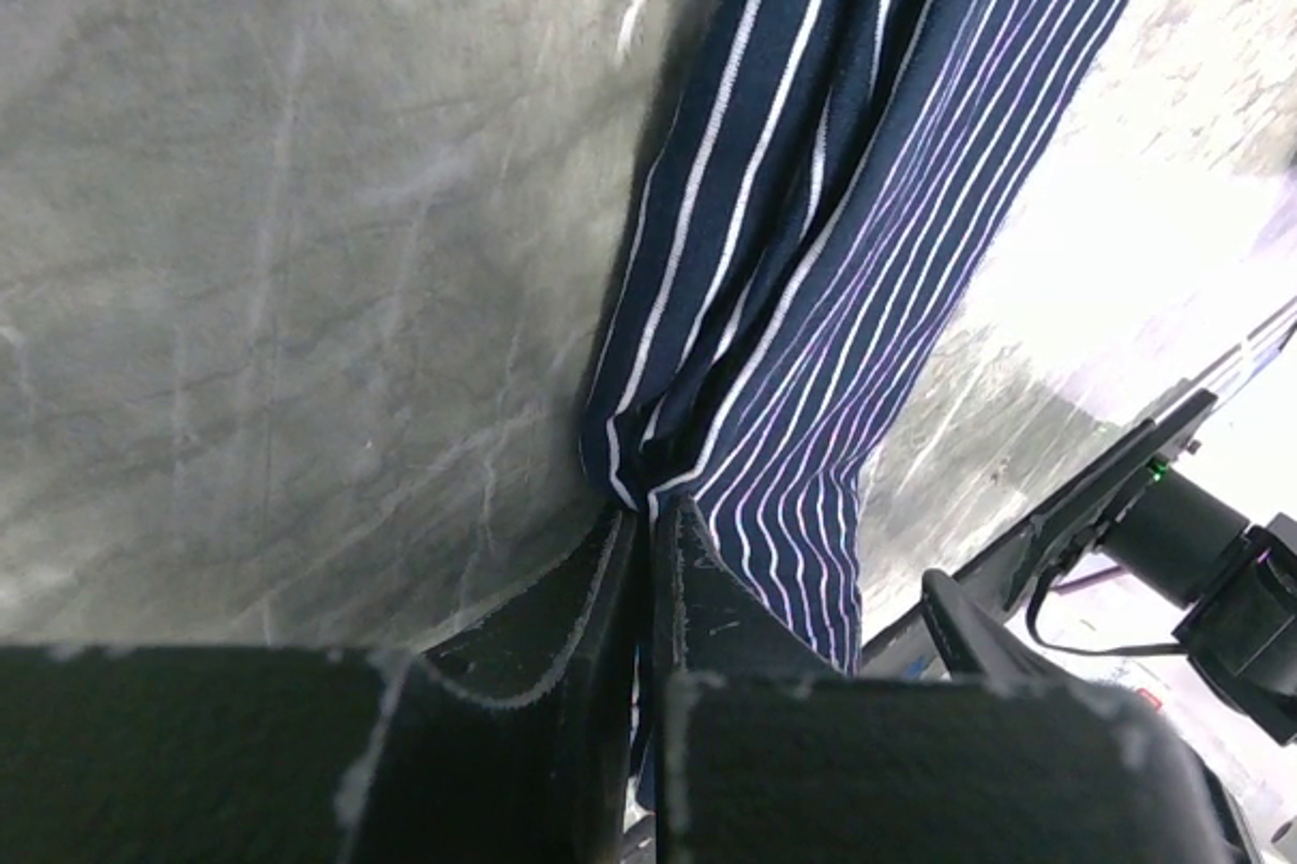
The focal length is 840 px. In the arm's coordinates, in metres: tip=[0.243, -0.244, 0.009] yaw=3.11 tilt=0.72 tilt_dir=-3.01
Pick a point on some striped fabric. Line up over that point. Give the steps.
Striped fabric: at (897, 50)
Spot straight below the gripper: (634, 495)
Gap right in the picture ≈ 0.036 m
Gap up in the picture ≈ 0.075 m
Picture right, in the arm's axes = (cos(yaw), sin(yaw)) = (cos(3.11), sin(3.11)) = (-1.000, 0.032)
Picture up, in the arm's axes = (-sin(yaw), cos(yaw)) = (-0.032, -1.000)
Move = gap right × picture right + gap up × picture up = 0.036 × (-1.000, 0.032) + 0.075 × (-0.032, -1.000) = (-0.038, -0.074) m
Goal = tip + move = (0.243, -0.244) + (-0.038, -0.074) = (0.205, -0.318) m
Length of the move = √((-0.038)² + (-0.074)²) = 0.083 m
Lined up before the move (within 0.02 m)? 0.083 ≥ 0.02, so no
